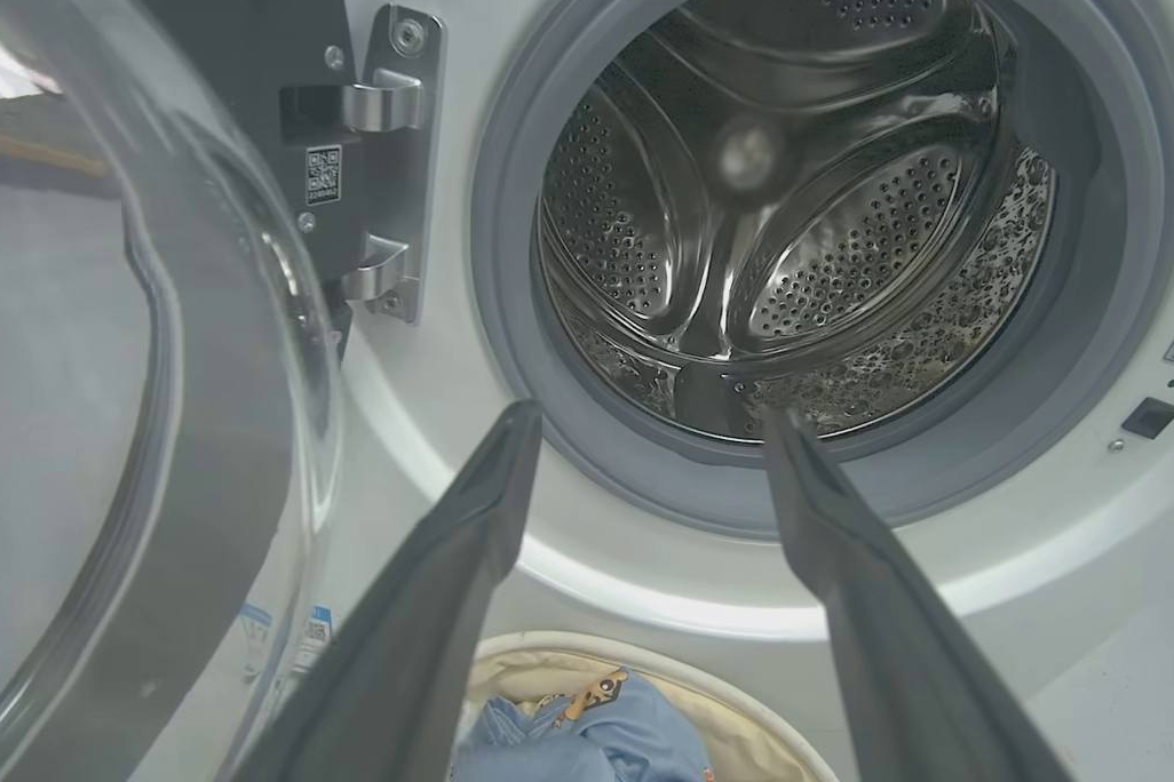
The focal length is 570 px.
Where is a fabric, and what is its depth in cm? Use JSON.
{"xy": [607, 734], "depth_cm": 34.8}
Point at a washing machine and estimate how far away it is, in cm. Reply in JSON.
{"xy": [962, 206], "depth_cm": 61.2}
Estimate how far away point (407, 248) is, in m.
0.276
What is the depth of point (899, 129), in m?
0.573
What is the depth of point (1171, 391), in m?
0.297
